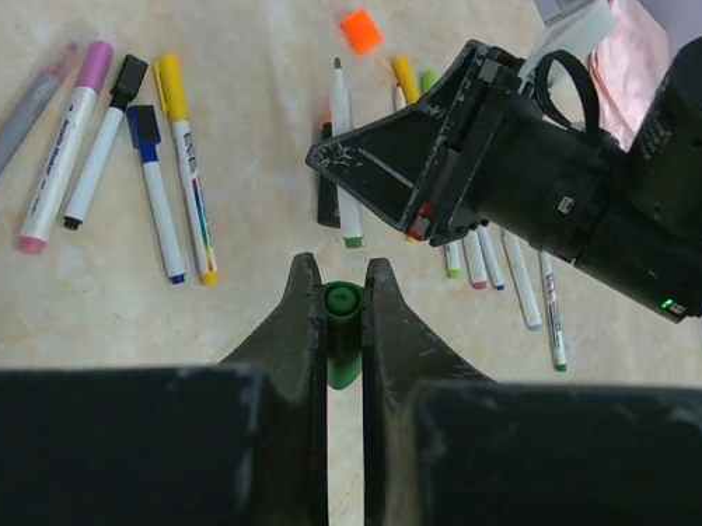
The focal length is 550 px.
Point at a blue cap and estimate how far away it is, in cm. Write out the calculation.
Pixel: (142, 117)
Opposite edges: (138, 105), (151, 160)
Apparent size = √((151 − 138)² + (160 − 105)²) = 57 px
Physical size ≈ 3.2 cm
Distance from the camera = focal length × physical size ÷ apparent size = 550 × 3.2 ÷ 57 = 30.9 cm
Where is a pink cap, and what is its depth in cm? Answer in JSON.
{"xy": [98, 54], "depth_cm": 30.2}
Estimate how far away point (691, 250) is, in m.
0.218
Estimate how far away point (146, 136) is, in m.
0.309
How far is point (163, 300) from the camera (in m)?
0.310
